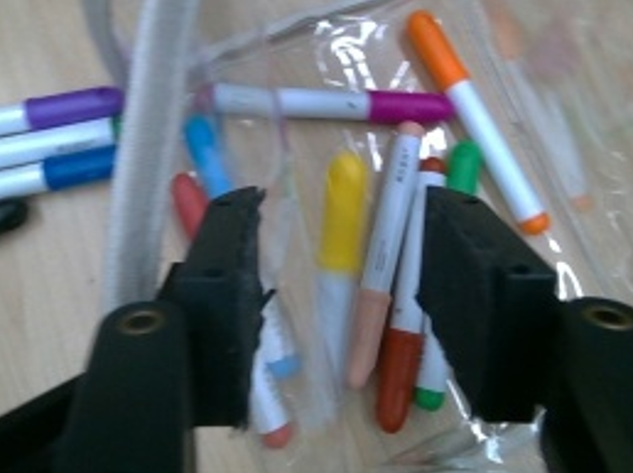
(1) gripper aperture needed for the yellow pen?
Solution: Best guess: 21 mm.
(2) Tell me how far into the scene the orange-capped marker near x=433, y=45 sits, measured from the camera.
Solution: Depth: 285 mm.
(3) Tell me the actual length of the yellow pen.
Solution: Probably 102 mm.
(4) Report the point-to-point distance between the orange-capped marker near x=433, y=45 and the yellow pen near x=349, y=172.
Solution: The distance is about 83 mm.
